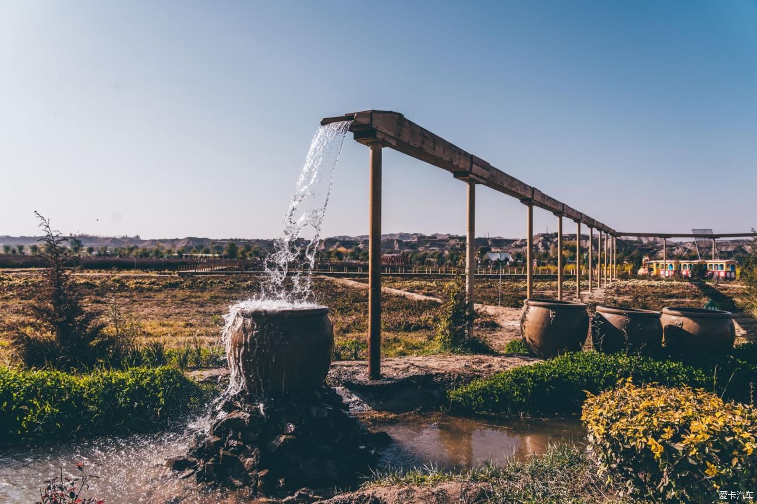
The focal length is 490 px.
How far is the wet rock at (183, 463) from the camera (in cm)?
435.9
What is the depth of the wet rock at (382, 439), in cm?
491.4
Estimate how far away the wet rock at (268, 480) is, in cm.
398.2
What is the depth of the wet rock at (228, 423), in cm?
445.7
